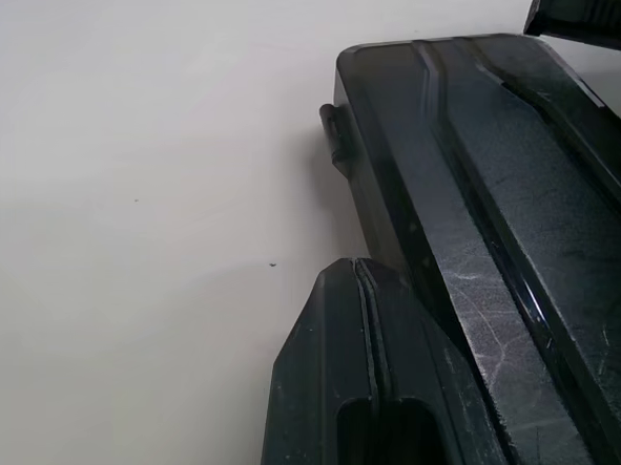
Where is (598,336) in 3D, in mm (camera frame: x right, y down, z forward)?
(54, 20, 76)

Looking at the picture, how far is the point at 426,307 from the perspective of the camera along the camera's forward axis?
0.083 meters

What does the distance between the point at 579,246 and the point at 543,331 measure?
0.025 meters

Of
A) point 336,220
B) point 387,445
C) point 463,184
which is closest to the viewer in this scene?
point 387,445

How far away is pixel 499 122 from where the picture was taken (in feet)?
0.371

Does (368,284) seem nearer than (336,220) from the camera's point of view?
Yes

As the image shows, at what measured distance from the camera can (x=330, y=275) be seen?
0.082 metres

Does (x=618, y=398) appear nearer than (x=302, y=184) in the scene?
Yes

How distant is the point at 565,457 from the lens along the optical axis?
6.3 cm

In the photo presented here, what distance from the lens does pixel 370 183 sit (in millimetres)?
109

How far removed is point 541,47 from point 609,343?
0.104 meters

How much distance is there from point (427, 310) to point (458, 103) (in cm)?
7.1

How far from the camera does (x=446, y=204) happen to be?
9.6 cm

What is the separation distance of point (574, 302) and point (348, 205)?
2.78 inches

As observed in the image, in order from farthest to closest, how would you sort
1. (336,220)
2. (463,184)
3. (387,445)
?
(336,220), (463,184), (387,445)

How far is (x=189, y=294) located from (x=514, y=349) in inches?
3.09

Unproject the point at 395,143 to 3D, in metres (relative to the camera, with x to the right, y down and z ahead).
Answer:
(0.022, -0.024, 0.109)

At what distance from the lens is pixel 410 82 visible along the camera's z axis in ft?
0.412

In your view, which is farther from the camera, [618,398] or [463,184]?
[463,184]

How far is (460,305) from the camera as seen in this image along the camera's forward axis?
80 mm

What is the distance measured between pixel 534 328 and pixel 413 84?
8.0 centimetres

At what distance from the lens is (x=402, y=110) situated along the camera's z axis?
11.7 cm

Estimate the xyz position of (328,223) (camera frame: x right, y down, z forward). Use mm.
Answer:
(6, -3, 128)
